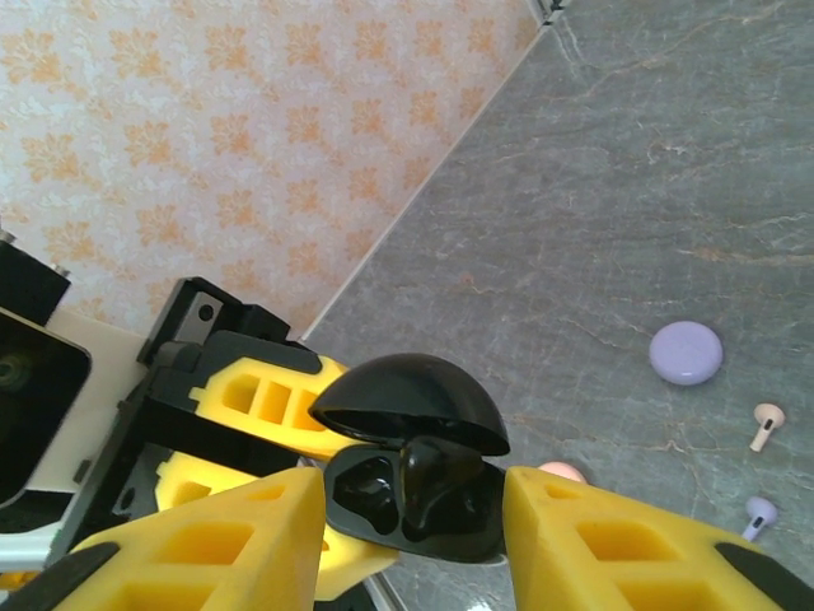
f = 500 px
- Quick check: is the pale pink earbud at (766, 424) on the right side of the gripper?
(A) No
(B) Yes
- B
- In camera terms, the target is the purple disc at (686, 353): what left/right, up/down and forward/back move should the pale pink earbud at (766, 424) make to get there?
(A) 1.2in to the right, 1.7in up, 1.7in forward
(B) 1.2in to the left, 1.7in down, 1.7in forward
(C) 1.2in to the left, 1.7in up, 1.7in forward
(D) 1.2in to the right, 1.7in down, 1.7in forward
- C
